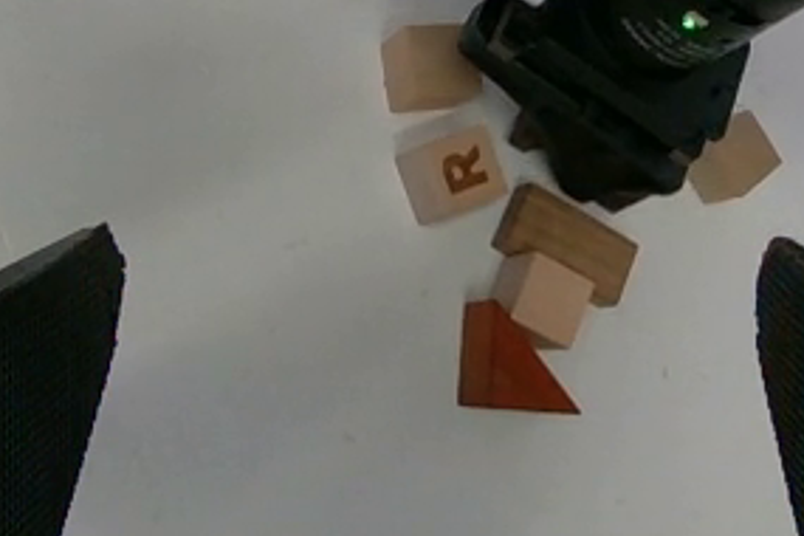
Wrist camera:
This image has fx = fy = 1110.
### Looking at this photo directly, which side of the picture is the block @ (540, 221) on, right or left?
Right.

### Drag the plain cube @ (545, 297) horizontally toward the nearest side edge of the frame. Which of its sides is at the front, right or left?
Right.

